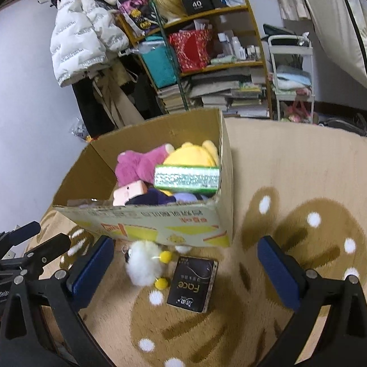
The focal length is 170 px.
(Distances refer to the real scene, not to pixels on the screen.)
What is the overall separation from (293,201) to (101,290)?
1.046ft

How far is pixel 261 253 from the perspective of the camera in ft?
0.32

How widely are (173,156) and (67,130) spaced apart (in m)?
1.21

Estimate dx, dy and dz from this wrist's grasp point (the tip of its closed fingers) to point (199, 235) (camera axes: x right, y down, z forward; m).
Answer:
(0.014, 0.016, 0.052)

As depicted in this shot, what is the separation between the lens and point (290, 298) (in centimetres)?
5.7

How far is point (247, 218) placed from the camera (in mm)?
220

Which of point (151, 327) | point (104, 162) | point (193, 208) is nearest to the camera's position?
point (193, 208)

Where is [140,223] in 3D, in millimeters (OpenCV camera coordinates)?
(-45, 42, 177)

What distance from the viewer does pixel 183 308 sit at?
0.16 m

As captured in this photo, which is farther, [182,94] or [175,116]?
[182,94]

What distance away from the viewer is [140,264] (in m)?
0.19

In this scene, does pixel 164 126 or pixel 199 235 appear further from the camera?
pixel 164 126

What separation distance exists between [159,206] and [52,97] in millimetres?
1324

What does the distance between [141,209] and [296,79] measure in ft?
2.78

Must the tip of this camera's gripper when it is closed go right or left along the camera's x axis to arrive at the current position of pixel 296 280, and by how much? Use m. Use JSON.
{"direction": "right", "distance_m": 0.049}

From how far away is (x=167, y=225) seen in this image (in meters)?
0.17

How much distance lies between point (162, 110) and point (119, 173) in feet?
3.18

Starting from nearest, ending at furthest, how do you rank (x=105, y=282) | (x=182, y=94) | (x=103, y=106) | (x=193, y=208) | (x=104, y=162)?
(x=193, y=208) < (x=105, y=282) < (x=104, y=162) < (x=182, y=94) < (x=103, y=106)

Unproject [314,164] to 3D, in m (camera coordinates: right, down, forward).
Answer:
(0.217, -0.034, 0.230)

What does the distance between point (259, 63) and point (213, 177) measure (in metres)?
0.84

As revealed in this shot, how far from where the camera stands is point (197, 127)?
0.777 feet

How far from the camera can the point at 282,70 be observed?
617 millimetres

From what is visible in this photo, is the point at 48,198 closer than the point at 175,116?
No

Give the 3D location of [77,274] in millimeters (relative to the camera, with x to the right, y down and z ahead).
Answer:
(-52, 44, 64)

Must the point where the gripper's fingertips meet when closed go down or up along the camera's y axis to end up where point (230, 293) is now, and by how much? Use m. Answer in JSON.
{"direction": "down", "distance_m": 0.087}

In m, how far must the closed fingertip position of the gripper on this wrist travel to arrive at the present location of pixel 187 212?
0.02

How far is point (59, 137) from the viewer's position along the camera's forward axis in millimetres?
995
